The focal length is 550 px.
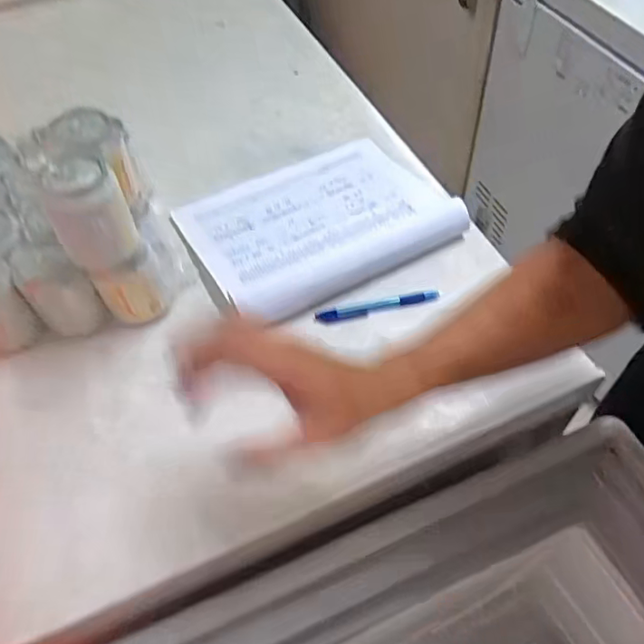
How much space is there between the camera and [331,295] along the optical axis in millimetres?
615

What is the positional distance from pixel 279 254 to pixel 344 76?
0.414 m

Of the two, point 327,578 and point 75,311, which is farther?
point 75,311

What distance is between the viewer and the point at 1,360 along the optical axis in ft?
1.892

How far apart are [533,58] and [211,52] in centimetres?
70.7

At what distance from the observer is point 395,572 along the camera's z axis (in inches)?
19.82

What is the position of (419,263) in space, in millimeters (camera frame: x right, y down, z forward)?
(116, -68, 638)

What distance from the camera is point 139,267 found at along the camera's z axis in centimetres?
56.3

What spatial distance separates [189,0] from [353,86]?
0.408m

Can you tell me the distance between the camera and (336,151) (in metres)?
0.745

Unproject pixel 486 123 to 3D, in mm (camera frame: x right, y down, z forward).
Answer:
(419, -497, 1378)

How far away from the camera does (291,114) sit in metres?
0.836

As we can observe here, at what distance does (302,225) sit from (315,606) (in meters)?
0.410

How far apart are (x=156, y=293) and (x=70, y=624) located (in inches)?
12.07

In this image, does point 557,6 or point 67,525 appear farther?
point 557,6

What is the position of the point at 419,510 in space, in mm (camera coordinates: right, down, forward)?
(94, 178, 509)

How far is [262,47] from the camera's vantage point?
3.046 feet

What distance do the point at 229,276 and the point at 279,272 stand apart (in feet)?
0.176

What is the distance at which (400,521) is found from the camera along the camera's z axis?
0.506 m

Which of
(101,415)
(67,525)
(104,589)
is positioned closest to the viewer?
(104,589)

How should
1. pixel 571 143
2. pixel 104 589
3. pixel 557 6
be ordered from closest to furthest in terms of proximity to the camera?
pixel 104 589 → pixel 557 6 → pixel 571 143

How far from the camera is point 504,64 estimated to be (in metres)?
1.259

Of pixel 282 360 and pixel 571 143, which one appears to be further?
pixel 571 143
